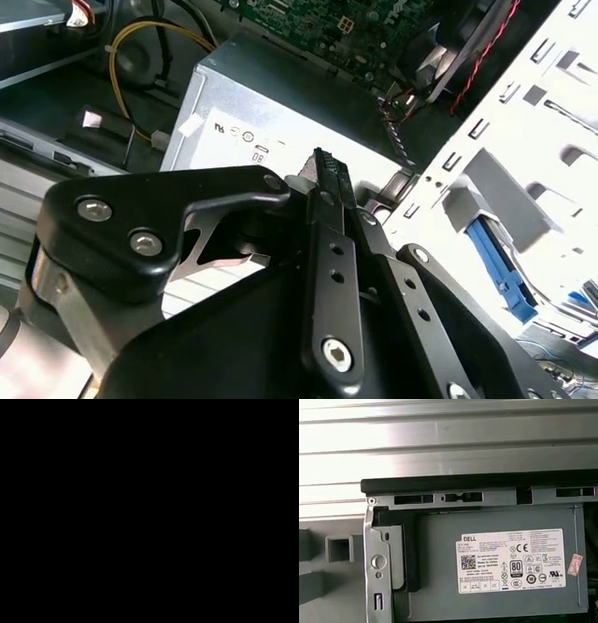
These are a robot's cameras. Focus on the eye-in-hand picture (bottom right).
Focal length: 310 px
Q: Is the power supply at (x=439, y=562) in excess of 10 centimeters from the lens? Answer yes or no.
A: Yes
Q: How far from the camera would you say the grey rack at (x=337, y=609) is (cm)? Round it.
A: 37
Q: Which is at a greater distance from the camera, the spot at (x=400, y=414) or the spot at (x=458, y=536)?
A: spot at (x=400, y=414)
Q: For this image, determine the depth of the spot at (x=483, y=496). Use cm. Round it.
A: 21
Q: Is the spot at (x=536, y=419) nearer the camera than the spot at (x=465, y=584), or is it the reverse?
A: spot at (x=465, y=584)
Q: Depth estimate for the spot at (x=543, y=490), please. Use cm. Round it.
A: 21
Q: Quick one: depth of the spot at (x=410, y=419) (cm)? Round it.
A: 39
